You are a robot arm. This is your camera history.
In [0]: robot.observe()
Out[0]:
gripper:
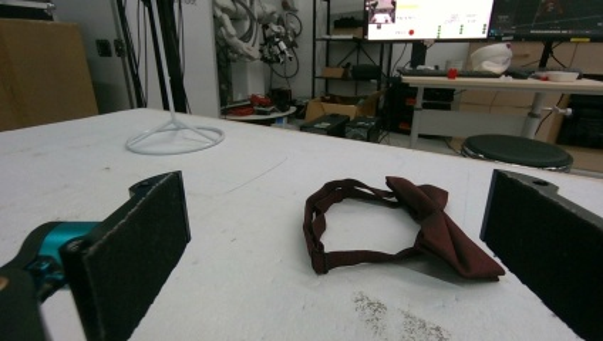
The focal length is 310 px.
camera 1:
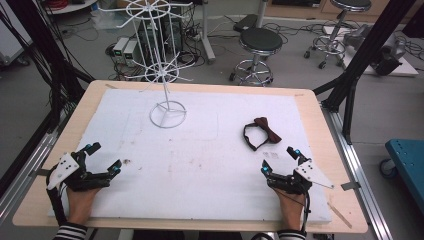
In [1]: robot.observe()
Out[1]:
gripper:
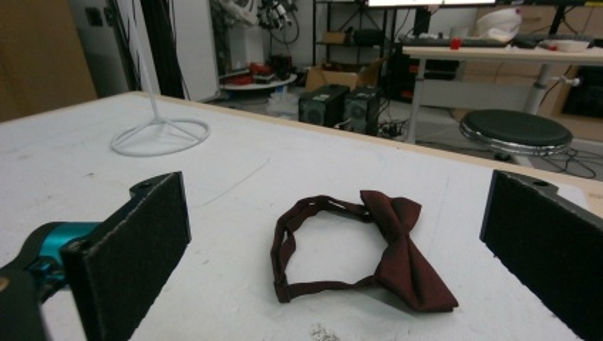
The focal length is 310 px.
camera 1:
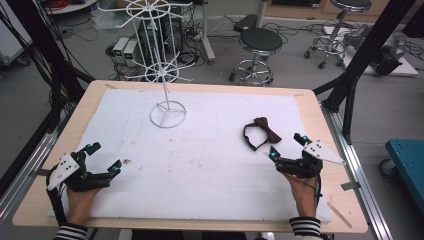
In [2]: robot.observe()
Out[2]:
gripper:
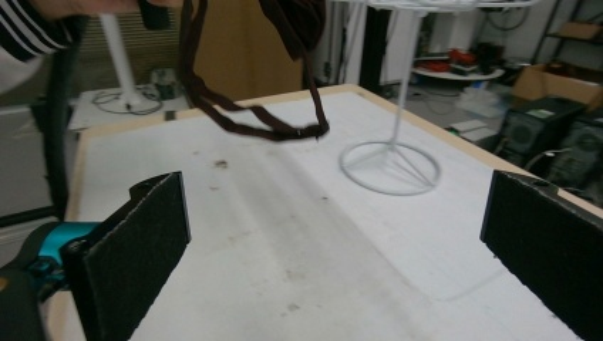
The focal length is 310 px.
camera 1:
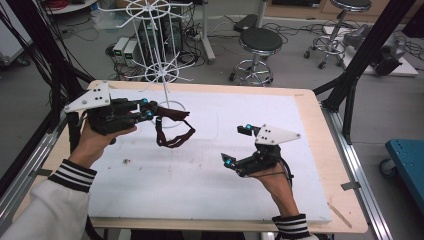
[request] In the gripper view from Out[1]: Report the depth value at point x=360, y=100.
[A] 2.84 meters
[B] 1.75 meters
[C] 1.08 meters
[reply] B
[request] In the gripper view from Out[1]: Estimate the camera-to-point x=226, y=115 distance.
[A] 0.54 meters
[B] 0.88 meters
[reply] A
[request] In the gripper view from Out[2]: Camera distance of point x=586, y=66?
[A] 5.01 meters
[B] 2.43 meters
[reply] B
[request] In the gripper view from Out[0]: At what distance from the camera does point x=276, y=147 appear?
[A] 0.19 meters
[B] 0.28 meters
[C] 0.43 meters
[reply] C
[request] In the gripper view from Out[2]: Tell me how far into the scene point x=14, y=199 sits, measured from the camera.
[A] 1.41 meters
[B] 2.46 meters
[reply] A
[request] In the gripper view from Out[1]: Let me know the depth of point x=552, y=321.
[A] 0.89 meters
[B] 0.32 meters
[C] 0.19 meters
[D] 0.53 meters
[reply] C
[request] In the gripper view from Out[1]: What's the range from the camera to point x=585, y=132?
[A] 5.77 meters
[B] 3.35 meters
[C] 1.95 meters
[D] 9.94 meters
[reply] C
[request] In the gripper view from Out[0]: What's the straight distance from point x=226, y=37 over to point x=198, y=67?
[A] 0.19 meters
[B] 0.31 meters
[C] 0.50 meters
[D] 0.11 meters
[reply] C
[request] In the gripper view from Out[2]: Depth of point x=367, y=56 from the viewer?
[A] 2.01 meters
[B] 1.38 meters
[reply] B
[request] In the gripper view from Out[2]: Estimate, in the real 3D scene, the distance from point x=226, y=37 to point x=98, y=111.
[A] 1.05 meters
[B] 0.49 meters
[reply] A
